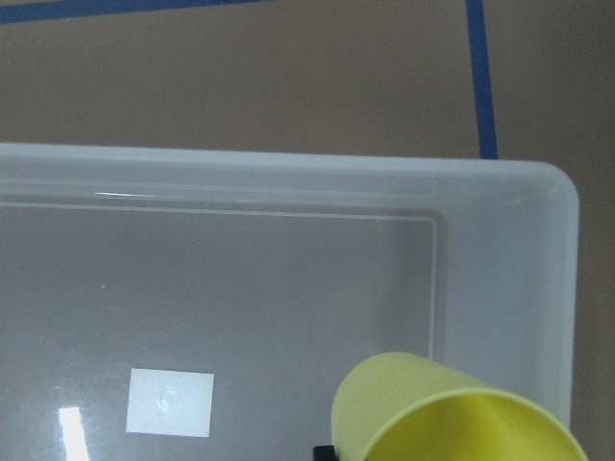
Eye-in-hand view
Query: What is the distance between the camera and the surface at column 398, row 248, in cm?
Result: 25 centimetres
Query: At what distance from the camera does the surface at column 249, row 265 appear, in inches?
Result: 10 inches
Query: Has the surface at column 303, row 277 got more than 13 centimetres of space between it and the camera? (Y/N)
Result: Y
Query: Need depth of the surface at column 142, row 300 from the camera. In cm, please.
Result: 25 centimetres
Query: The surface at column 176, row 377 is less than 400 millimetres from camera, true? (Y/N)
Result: Y
